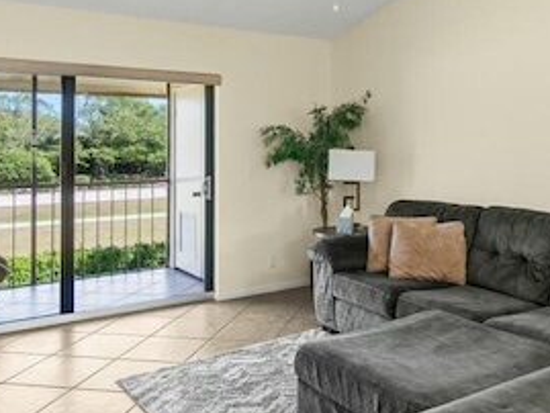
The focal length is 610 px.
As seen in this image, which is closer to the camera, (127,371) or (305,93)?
(127,371)

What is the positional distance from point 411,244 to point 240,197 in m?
1.92

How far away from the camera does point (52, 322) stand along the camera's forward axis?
15.5 ft

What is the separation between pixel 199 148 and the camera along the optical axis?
5.44 metres

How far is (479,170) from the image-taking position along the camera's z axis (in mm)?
4229

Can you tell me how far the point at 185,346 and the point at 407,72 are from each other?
2664 mm

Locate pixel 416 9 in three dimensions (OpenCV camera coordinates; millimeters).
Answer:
(1131, -1581, 4616)

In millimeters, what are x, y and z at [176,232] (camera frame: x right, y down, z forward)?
(-912, 219, 5952)

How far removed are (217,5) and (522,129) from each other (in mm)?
2448

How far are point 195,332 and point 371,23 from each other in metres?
2.91

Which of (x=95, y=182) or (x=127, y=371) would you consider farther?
(x=95, y=182)

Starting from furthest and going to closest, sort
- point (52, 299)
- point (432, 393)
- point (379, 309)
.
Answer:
1. point (52, 299)
2. point (379, 309)
3. point (432, 393)

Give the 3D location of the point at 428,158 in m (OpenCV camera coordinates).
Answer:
(1.22, -0.39, 4.66)

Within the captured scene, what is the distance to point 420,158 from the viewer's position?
15.6ft

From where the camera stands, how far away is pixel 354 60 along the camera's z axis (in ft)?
17.6

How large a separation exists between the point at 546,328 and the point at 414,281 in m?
1.04

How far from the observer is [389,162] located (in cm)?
509

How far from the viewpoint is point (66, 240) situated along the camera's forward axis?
4.73 meters

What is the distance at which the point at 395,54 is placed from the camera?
191 inches

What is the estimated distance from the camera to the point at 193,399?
3.30m

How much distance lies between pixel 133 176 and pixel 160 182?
34 centimetres

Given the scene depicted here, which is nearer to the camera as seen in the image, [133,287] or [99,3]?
[99,3]

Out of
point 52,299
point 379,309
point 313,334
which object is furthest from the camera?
point 52,299
